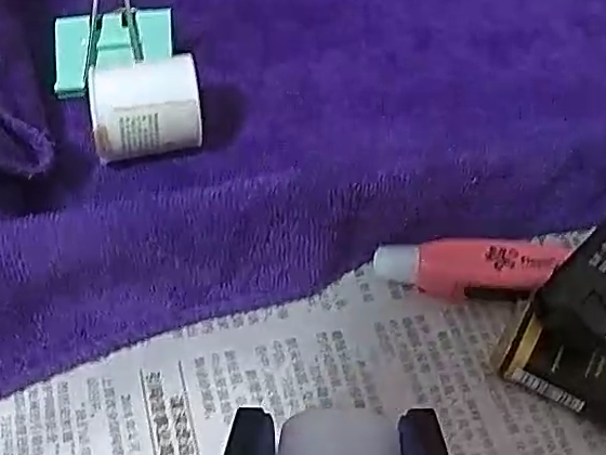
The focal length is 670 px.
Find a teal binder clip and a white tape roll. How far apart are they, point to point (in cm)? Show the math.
Teal binder clip: at (123, 37), depth ≈ 21.0 cm
White tape roll: at (141, 105), depth ≈ 17.9 cm
Difference across the image ≈ 3.6 cm
Depth difference = 21.0 − 17.9 = 3.1 cm
Distance = √(difference across the image² + depth difference²) = √(3.6² + 3.1²) = 4.8 cm
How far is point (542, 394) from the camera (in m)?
0.168
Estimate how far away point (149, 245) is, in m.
0.148
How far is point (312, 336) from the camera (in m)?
0.172
